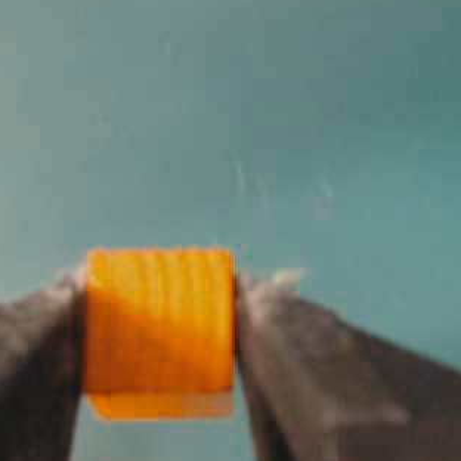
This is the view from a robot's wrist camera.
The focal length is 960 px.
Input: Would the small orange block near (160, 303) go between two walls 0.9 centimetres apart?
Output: no
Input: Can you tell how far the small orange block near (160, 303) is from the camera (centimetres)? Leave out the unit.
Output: 13.8
